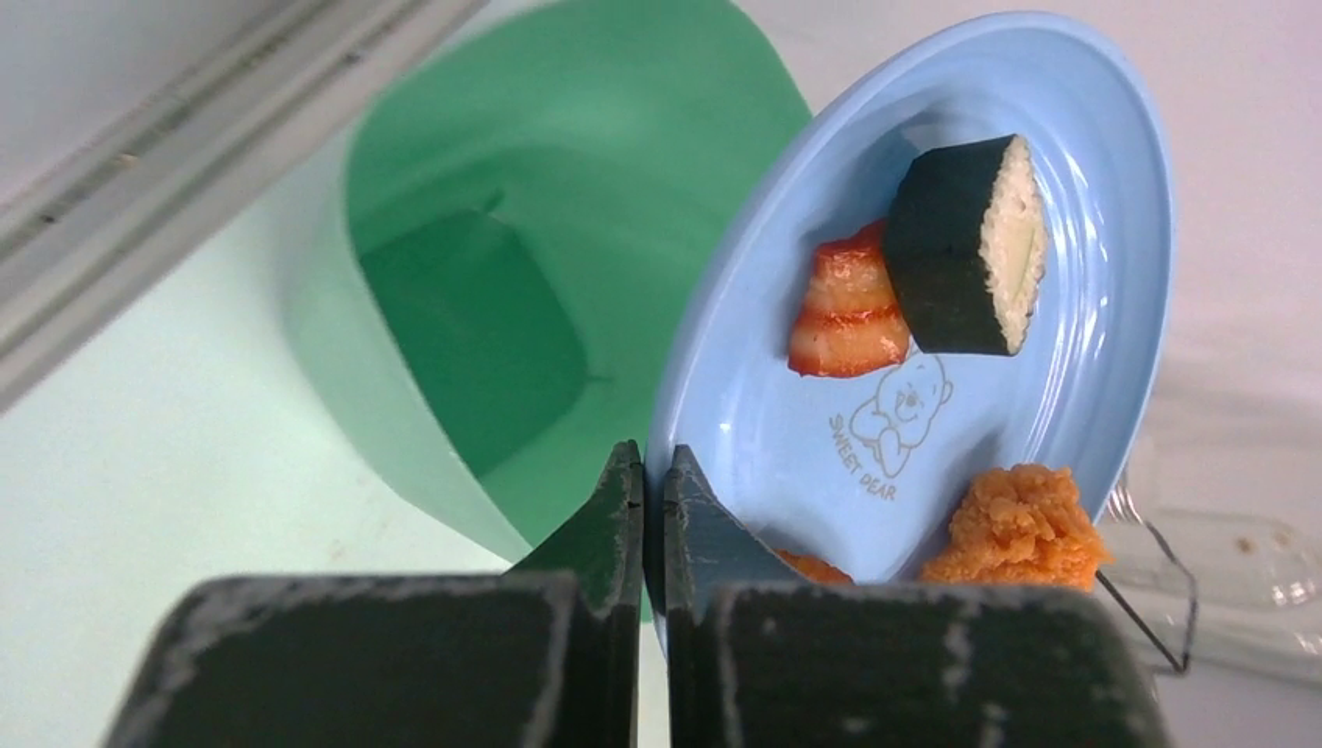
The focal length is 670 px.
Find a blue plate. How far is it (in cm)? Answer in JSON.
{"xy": [842, 460], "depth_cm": 18.7}
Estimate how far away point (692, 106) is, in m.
0.323
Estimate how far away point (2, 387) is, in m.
0.334
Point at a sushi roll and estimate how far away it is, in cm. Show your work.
Pixel: (965, 222)
Opposite edges: (965, 144), (965, 352)
Size in the image = 352 - 144 = 208 px
True size ≈ 4.9 cm
Depth = focal length × true size / size in the image = 670 × 4.9 / 208 = 15.8 cm
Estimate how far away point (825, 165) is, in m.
0.146
